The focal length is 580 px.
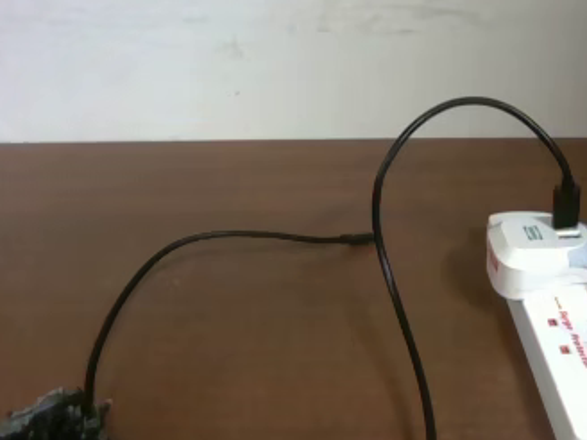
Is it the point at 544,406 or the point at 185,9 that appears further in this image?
the point at 185,9

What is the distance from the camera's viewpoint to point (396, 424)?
0.297m

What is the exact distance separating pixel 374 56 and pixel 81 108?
30.3 centimetres

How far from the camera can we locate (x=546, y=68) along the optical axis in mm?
565

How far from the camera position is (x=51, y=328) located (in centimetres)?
38.6

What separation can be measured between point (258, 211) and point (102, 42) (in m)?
0.244

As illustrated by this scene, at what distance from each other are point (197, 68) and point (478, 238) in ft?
1.076

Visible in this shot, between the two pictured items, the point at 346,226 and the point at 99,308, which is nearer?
the point at 99,308

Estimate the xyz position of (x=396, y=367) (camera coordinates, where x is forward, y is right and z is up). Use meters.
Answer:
(0.332, 0.060, -0.085)

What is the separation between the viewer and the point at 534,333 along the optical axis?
0.308 meters

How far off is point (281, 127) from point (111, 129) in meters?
0.176

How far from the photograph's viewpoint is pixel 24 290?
1.387 ft

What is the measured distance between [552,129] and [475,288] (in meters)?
0.301

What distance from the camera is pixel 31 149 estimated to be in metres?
0.636

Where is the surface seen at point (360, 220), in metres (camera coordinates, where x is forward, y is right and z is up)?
(0.473, 0.056, -0.001)

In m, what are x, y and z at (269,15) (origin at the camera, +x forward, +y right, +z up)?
(0.561, -0.021, 0.197)

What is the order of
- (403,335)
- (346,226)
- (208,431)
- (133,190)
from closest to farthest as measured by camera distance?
(208,431)
(403,335)
(346,226)
(133,190)

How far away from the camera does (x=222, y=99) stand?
60.8 centimetres

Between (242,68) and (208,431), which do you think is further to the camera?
(242,68)

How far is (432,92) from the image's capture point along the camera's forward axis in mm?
587

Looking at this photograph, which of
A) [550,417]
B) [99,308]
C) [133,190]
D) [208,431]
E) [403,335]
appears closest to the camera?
[550,417]

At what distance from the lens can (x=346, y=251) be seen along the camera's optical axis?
0.439m

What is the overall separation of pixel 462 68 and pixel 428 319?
12.33 inches
